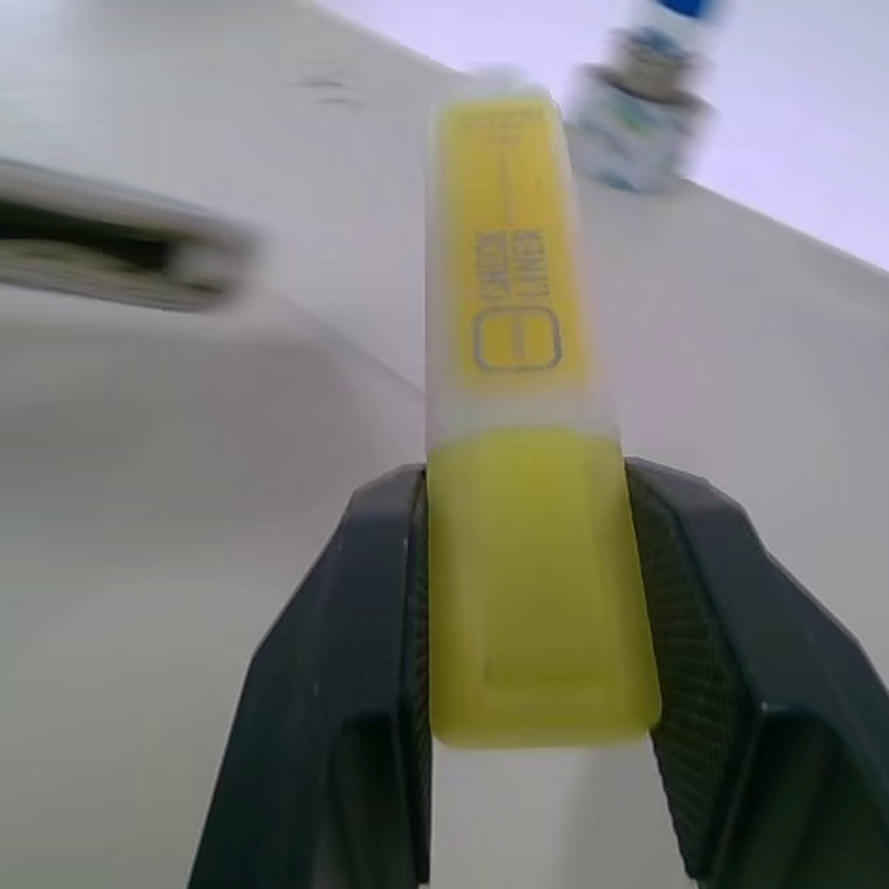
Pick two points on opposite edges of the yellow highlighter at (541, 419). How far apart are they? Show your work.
Physical size ≈ 2.3 cm
Edge pixels: (430, 423), (612, 418)
Apparent size = √((612 − 430)² + (423 − 418)²) = 182 px
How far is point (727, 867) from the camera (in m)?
0.07
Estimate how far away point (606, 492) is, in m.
0.09
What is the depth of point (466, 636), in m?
0.08
